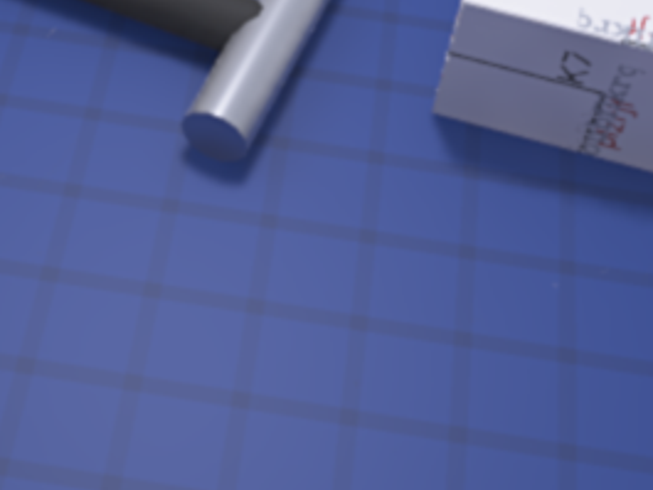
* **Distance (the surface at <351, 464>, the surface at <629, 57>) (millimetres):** 173
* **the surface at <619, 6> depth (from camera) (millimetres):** 492
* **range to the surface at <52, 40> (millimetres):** 537
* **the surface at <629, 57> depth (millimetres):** 488
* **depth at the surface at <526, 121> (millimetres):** 529
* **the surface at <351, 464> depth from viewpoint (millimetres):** 454
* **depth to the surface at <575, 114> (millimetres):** 519
